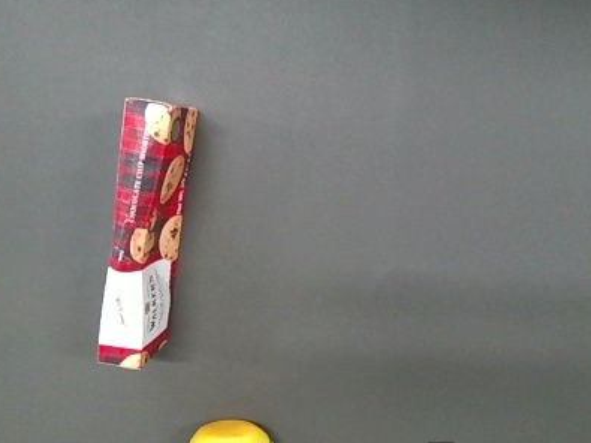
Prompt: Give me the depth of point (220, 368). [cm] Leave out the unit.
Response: 57.9

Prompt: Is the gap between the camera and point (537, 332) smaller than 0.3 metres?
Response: nope

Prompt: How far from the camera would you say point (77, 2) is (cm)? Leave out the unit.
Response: 53.0

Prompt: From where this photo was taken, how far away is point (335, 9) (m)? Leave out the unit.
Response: 0.535

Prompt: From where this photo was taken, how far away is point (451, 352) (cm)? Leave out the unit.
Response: 58.2

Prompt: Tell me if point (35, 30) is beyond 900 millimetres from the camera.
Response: nope

